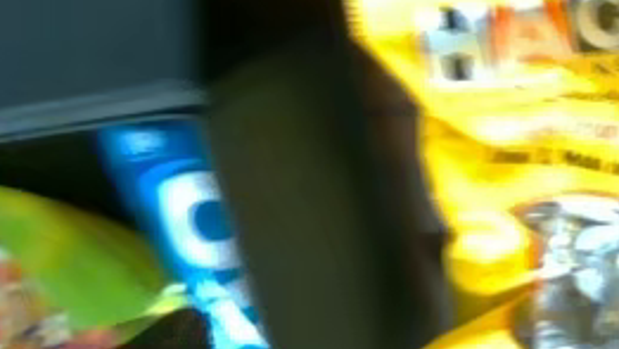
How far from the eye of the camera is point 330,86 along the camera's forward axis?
0.216 meters

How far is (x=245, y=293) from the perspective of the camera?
170mm

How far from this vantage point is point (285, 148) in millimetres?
189

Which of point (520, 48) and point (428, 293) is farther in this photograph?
point (428, 293)

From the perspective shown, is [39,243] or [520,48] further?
[39,243]

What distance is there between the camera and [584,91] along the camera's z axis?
167mm

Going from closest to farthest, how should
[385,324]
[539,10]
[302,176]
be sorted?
[539,10] → [302,176] → [385,324]

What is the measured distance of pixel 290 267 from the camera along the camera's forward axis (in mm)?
185

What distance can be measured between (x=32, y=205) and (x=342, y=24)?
0.106 m

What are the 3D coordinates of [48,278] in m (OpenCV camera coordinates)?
(-0.071, 0.028, 0.239)

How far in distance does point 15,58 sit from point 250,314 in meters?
0.072

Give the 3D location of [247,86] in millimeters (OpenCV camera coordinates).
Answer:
(-13, -20, 175)

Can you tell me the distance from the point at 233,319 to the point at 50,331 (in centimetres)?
7.4

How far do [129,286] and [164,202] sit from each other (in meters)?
0.035

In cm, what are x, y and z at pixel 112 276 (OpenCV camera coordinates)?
(-5.4, 2.8, 23.9)

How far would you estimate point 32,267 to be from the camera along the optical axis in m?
0.242

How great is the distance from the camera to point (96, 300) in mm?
238

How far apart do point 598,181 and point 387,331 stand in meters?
0.085

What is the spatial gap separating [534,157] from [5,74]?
0.117 metres

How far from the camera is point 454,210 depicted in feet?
0.639

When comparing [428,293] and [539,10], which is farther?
[428,293]

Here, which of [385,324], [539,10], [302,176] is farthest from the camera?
[385,324]

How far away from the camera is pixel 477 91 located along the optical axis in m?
0.175
